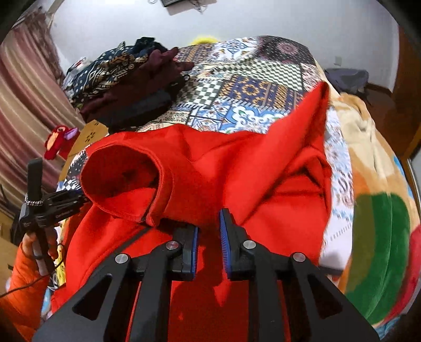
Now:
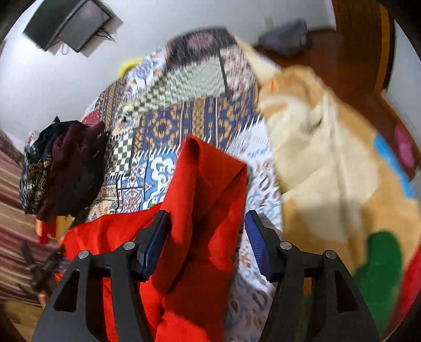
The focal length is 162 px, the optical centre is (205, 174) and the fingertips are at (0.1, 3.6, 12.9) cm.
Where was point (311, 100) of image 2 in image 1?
[362, 116]
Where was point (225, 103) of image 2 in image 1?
[302, 97]
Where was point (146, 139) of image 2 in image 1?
[234, 91]
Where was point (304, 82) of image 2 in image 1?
[359, 106]
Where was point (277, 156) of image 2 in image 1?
[342, 127]
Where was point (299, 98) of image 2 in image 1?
[356, 110]
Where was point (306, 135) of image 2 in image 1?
[358, 128]
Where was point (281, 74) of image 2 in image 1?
[346, 95]
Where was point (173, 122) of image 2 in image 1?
[260, 89]
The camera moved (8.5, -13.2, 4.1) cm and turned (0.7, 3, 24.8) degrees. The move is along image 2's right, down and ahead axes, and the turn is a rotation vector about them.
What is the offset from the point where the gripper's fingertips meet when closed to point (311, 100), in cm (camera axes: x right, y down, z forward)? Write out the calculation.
Match in image 1: (362, 116)
Lens distortion: too large to triangulate
Depth by eye ~ 16.8 cm
Right of the camera ~ 14.5 cm
Down from the camera ~ -10.0 cm
Offset = (right, down, depth) - fingertips = (14.5, -10.0, 16.8) - (0.1, 3.6, 12.9) = (14.4, -13.6, 3.9) cm
Between the fingers? no
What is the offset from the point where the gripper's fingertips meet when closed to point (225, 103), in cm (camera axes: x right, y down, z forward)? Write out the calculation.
Match in image 1: (302, 97)
Lens distortion: too large to triangulate
Depth by eye ~ 28.9 cm
Right of the camera ~ 3.9 cm
Down from the camera ~ -13.6 cm
Offset = (right, down, depth) - fingertips = (3.9, -13.6, 28.9) - (0.1, 3.6, 12.9) = (3.8, -17.2, 16.0) cm
Between the fingers? no
